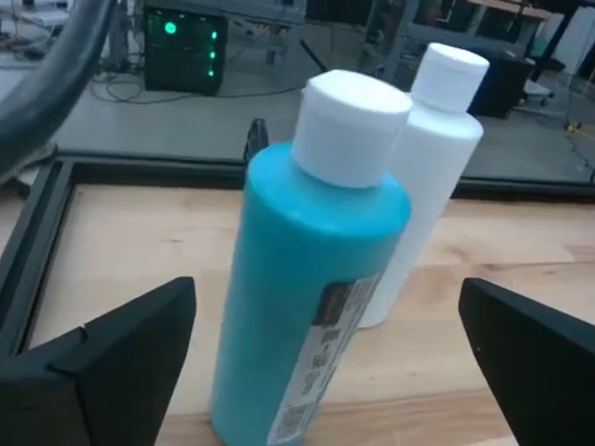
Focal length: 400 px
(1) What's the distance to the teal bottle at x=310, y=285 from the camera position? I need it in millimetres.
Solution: 107 mm
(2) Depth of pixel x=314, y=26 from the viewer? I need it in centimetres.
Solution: 434.0 cm
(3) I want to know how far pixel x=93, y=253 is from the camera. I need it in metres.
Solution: 0.255 m
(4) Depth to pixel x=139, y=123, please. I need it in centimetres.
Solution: 221.7 cm
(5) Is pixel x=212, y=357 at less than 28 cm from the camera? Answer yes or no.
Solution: yes
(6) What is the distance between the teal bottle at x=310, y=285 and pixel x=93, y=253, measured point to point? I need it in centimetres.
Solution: 19.9 cm
